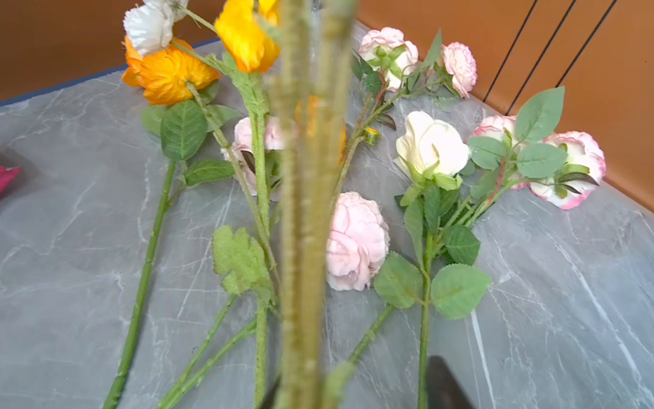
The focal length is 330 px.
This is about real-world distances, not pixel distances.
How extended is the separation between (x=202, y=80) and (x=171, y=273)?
0.555ft

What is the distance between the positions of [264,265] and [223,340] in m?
0.057

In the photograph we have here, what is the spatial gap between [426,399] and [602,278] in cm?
31.4

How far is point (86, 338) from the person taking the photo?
0.756 feet

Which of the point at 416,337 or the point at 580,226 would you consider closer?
the point at 416,337

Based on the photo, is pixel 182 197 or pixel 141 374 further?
pixel 182 197

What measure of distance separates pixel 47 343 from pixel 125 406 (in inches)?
2.55

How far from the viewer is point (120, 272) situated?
10.09 inches

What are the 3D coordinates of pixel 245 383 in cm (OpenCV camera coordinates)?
(-5.0, 10.5, 22.1)

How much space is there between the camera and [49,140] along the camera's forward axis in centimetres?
31.9

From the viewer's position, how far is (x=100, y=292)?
247 mm

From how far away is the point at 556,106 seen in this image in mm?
269

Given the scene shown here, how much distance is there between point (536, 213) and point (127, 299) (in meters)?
0.367

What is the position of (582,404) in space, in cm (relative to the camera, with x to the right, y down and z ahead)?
(18.6, 13.6, 22.3)

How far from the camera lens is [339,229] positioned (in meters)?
0.245

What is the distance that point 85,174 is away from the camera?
0.990ft

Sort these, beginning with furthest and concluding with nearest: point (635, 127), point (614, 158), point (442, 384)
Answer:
point (614, 158) → point (635, 127) → point (442, 384)

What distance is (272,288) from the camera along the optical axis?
0.224 m

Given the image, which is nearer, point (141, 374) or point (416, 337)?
point (141, 374)

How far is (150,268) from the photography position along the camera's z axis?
25.0cm

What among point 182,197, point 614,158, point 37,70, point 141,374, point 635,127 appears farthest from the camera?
point 37,70

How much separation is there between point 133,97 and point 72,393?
0.855 feet

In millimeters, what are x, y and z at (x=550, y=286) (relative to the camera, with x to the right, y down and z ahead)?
(201, 68, 274)
